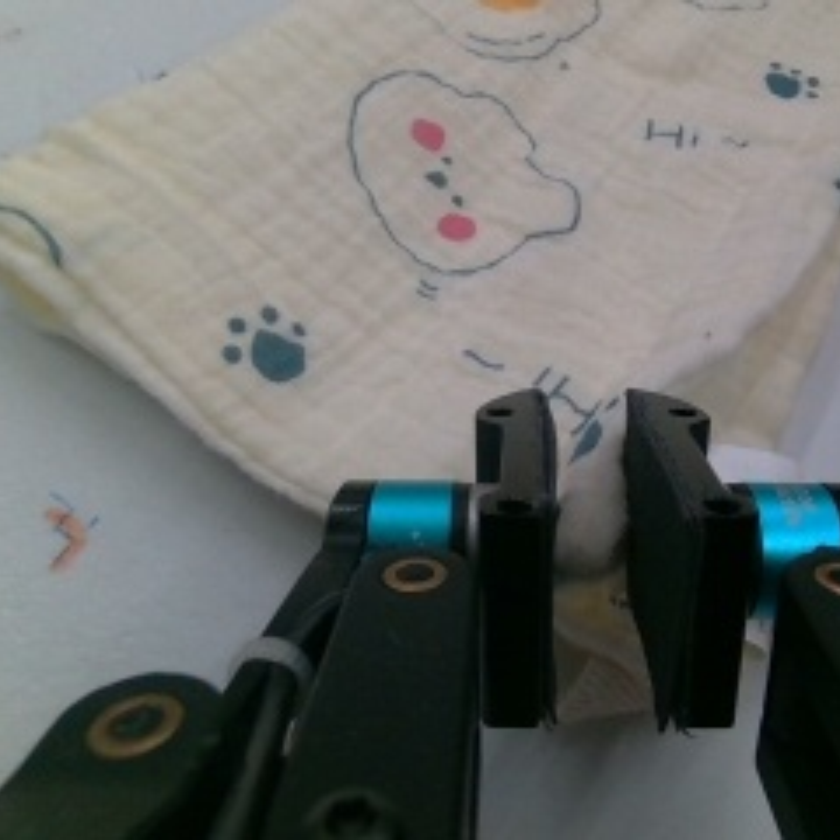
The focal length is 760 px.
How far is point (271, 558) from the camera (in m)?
0.121
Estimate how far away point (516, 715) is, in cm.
8.2
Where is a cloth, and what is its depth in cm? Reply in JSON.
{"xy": [446, 201], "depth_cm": 17.4}
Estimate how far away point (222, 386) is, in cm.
12.3
